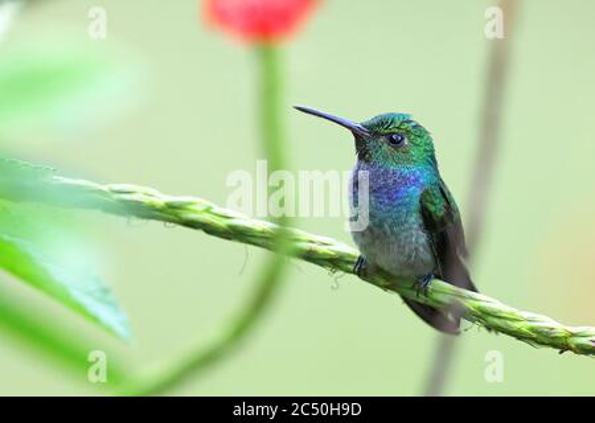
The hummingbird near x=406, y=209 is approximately 26 millimeters in width.
